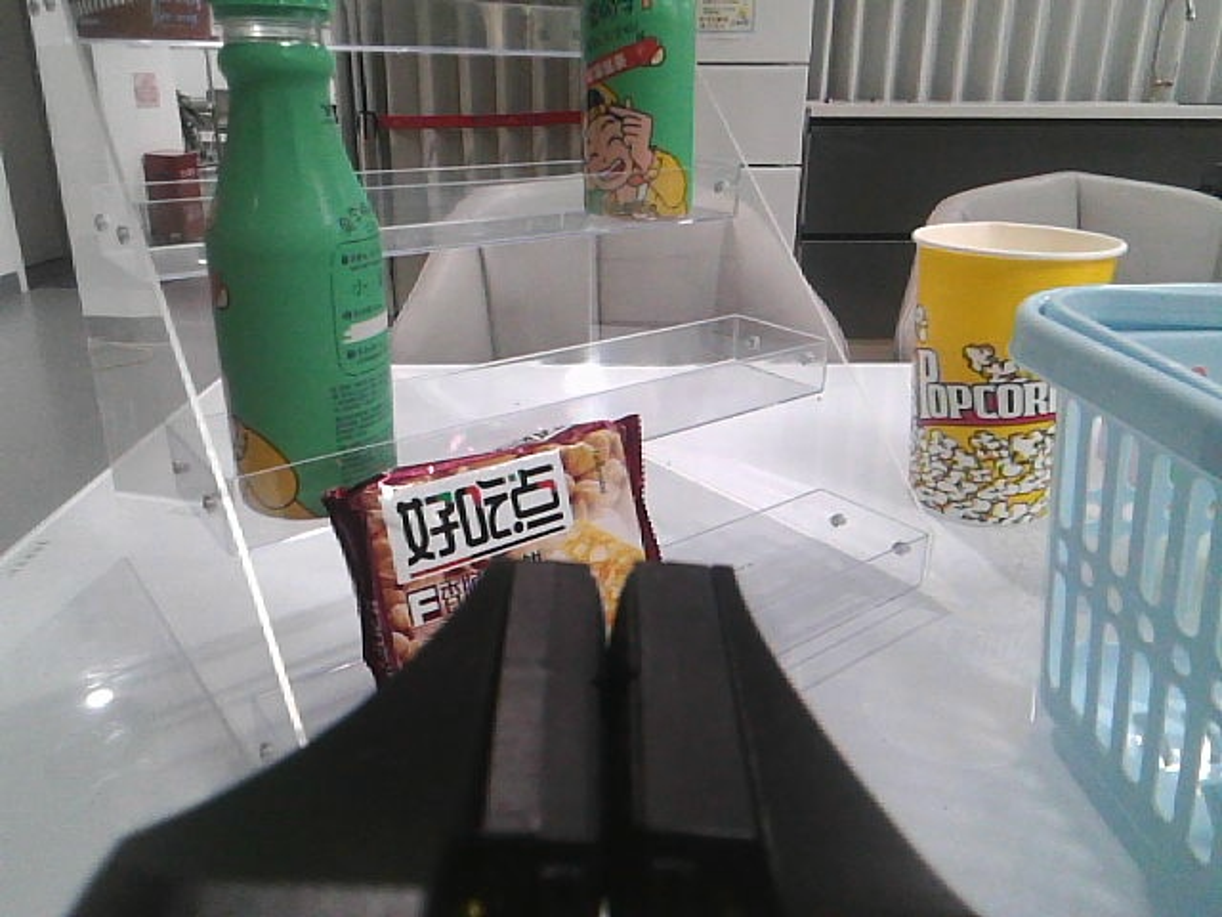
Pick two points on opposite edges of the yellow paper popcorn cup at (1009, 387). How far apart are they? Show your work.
Actual size ≈ 19.7 cm
Opposite edges: (1000, 522), (1020, 224)
Size in pixels = √((1020 - 1000)² + (522 - 224)²) = 299 px
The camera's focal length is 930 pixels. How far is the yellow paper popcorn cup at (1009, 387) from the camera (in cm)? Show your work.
Distance from the camera = focal length × actual size / size in pixels = 930 × 19.7 / 299 = 61.3 cm
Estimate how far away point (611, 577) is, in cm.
40.5
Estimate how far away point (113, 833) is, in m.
0.357
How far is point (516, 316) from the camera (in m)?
1.070
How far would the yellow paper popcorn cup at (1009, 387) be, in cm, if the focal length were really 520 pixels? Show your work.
Distance from the camera = focal length × actual size / size in pixels = 520 × 19.7 / 299 = 34.3 cm
